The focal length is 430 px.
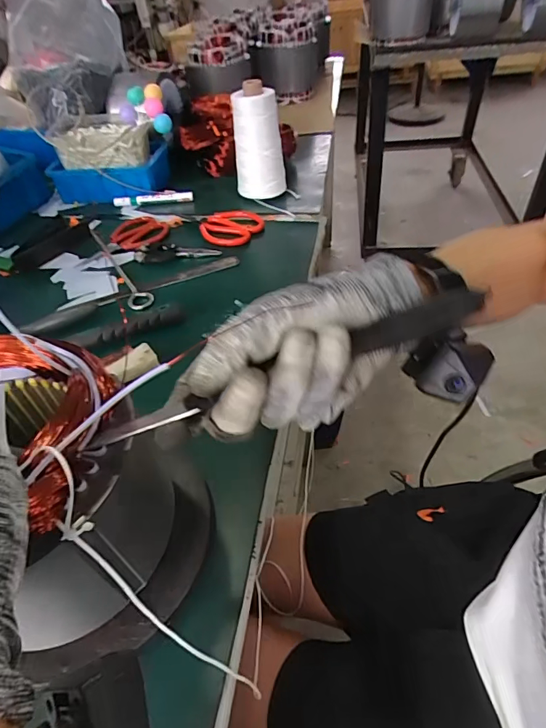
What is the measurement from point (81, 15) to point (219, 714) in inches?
39.09

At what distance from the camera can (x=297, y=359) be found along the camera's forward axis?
0.670ft

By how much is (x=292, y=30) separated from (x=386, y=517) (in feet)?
4.11

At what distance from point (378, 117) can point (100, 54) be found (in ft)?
2.55

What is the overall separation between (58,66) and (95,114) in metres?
0.09

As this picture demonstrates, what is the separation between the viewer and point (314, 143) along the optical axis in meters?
0.95

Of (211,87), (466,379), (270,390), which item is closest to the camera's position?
(270,390)

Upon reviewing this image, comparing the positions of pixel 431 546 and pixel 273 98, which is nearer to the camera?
pixel 431 546

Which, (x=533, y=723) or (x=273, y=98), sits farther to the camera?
(x=273, y=98)

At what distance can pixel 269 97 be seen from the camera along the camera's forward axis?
649mm

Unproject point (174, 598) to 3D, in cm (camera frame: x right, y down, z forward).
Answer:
(-7.1, 16.9, 31.1)

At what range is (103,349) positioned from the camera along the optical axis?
50.4cm

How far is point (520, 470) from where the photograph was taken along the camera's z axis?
0.56m

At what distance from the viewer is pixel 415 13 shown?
120.6 centimetres

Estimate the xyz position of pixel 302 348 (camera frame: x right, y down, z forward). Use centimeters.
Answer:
(1.4, -0.8, 20.7)

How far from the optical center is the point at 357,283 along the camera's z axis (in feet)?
0.76

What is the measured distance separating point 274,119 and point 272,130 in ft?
0.06

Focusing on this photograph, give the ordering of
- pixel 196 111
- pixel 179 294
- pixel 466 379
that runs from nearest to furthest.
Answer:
pixel 466 379 < pixel 179 294 < pixel 196 111

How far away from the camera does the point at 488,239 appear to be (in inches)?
13.50

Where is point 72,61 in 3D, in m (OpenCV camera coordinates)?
(-0.350, -0.528, 0.754)

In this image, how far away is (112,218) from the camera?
750 mm

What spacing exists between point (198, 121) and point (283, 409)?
2.624 ft

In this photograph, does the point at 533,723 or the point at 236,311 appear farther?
the point at 236,311
